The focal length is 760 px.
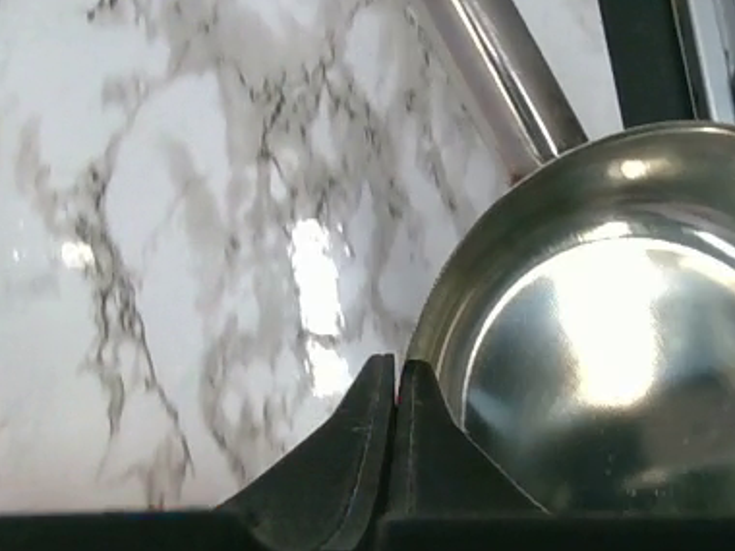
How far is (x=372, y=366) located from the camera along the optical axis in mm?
137

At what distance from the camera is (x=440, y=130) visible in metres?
0.292

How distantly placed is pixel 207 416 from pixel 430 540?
26.4cm

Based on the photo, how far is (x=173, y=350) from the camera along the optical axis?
291 mm

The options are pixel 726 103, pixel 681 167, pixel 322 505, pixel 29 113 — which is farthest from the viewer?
pixel 29 113

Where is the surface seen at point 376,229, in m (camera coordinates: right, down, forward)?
(0.004, -0.018, 0.289)

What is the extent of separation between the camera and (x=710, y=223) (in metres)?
0.152

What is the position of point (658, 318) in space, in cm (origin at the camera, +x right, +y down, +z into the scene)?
(6.1, 0.9, 15.3)

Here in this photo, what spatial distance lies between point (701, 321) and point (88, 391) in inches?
8.86

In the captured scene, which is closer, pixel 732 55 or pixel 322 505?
pixel 322 505

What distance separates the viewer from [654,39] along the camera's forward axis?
0.291 metres

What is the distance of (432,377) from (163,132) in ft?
0.684

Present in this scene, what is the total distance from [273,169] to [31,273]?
100 mm

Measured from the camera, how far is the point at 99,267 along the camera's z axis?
0.978 feet

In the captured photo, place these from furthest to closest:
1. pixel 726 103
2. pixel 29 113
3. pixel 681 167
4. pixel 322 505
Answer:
pixel 29 113 > pixel 726 103 > pixel 681 167 > pixel 322 505

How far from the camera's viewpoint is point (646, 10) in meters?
0.293

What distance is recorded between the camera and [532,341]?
155 mm

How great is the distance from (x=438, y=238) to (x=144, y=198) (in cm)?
11.4

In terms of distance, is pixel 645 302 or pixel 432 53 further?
pixel 432 53

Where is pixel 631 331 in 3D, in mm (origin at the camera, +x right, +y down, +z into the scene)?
(55, 12, 154)

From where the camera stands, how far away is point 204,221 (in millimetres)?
296

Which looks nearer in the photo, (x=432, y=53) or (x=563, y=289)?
(x=563, y=289)

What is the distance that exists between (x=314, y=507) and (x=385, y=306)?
0.207 meters
